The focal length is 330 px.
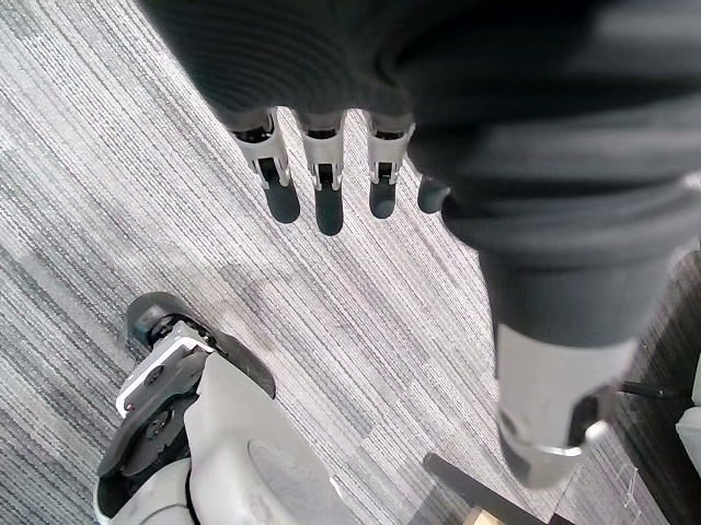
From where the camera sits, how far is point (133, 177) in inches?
14.46

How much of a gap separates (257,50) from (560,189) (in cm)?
5.7

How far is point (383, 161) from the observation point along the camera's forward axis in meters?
0.147

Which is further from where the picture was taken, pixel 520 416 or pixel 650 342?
pixel 650 342

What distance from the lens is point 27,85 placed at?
33.9 cm

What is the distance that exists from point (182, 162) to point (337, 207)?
311 mm

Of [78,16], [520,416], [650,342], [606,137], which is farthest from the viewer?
[650,342]

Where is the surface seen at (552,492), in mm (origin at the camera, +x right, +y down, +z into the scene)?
(316, 362, 540)

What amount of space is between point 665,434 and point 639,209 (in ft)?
3.057

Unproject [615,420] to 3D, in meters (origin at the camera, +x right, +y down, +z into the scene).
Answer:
(0.466, 0.272, 0.602)

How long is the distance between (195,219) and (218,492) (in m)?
0.357

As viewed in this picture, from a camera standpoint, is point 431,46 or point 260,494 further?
point 260,494

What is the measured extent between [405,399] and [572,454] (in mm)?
425

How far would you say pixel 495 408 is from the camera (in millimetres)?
518

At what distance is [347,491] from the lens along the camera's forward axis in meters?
0.427

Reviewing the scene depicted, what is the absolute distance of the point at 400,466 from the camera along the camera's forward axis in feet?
1.495

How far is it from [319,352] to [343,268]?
0.116 metres

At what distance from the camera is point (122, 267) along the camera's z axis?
14.15 inches

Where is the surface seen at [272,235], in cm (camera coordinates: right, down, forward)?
(-11.1, -4.6, 41.5)

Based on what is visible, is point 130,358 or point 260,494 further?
point 130,358

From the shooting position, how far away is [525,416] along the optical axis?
0.068 m

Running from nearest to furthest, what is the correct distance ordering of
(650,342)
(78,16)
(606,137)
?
(606,137) → (78,16) → (650,342)

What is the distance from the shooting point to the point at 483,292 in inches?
20.85
